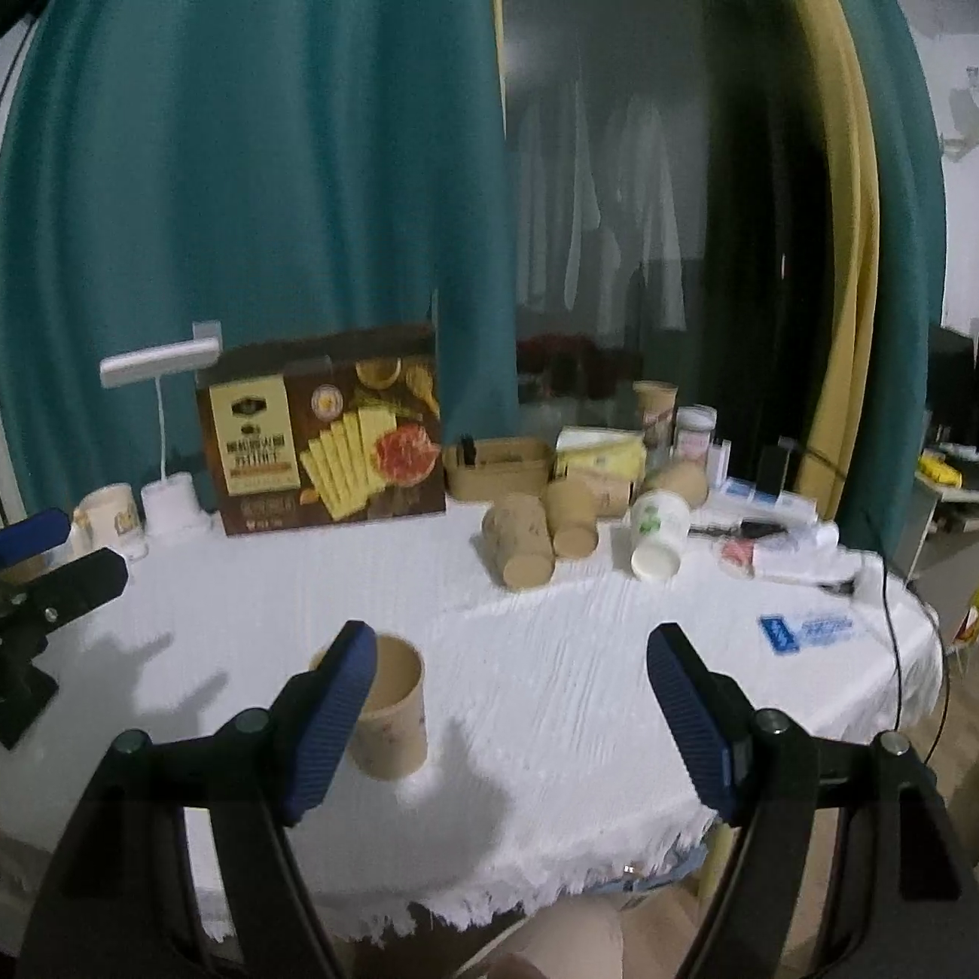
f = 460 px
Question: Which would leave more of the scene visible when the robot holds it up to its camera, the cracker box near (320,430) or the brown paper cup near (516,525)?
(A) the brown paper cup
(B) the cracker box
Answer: A

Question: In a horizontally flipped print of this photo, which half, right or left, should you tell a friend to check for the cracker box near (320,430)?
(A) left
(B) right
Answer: B

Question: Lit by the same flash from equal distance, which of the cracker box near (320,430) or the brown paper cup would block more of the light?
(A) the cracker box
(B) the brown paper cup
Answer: A

